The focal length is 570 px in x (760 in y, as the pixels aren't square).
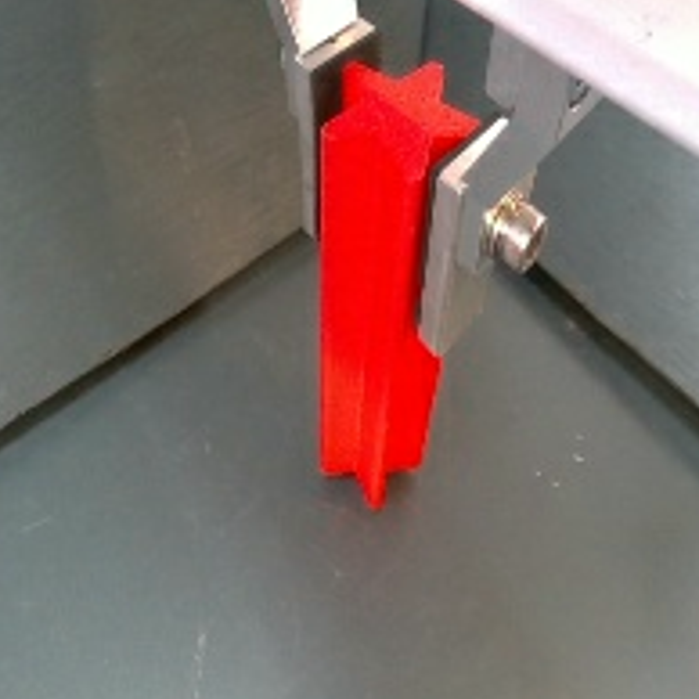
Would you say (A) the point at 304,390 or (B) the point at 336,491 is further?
(A) the point at 304,390

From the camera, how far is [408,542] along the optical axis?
188 millimetres

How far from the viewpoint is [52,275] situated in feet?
0.660

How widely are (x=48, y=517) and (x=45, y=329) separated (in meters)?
0.050

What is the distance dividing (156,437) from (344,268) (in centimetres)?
10.0

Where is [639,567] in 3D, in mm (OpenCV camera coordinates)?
(97, 55, 185)

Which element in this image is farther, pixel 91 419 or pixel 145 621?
pixel 91 419

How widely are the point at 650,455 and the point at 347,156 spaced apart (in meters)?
0.151

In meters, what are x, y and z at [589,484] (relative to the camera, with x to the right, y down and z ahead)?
(0.086, 0.037, 0.201)

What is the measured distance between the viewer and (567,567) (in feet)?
0.606

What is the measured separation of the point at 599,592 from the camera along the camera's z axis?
181 millimetres

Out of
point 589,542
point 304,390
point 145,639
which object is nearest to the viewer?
point 145,639

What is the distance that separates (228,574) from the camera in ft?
0.590

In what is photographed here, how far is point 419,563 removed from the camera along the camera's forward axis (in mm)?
184

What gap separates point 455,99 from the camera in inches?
10.57

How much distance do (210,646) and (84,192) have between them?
12.8cm

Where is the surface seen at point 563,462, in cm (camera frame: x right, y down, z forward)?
(7.9, 3.1, 20.5)

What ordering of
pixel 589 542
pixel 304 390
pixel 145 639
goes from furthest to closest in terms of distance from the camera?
pixel 304 390 > pixel 589 542 > pixel 145 639

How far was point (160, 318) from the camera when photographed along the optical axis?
22.1 centimetres

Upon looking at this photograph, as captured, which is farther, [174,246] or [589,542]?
[174,246]

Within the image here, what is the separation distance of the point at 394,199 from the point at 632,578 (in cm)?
13.0

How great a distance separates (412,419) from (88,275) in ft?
0.413

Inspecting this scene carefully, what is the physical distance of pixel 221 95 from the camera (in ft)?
0.757
